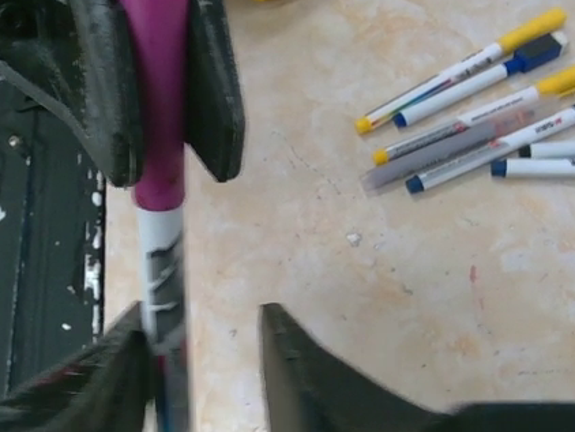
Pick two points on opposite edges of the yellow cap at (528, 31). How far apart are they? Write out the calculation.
Physical size ≈ 4.1 cm
Edge pixels: (502, 45), (564, 14)
Size in the image = √((564 − 502)² + (45 − 14)²) = 69 px
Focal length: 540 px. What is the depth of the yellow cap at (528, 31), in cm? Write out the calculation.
Depth = focal length × physical size ÷ size in the image = 540 × 4.1 ÷ 69 = 32.1 cm
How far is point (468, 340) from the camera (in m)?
0.275
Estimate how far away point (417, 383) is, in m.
0.274
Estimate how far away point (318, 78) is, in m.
0.372
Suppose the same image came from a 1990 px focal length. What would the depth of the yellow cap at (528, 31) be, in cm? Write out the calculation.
Depth = focal length × physical size ÷ size in the image = 1990 × 4.1 ÷ 69 = 118.2 cm
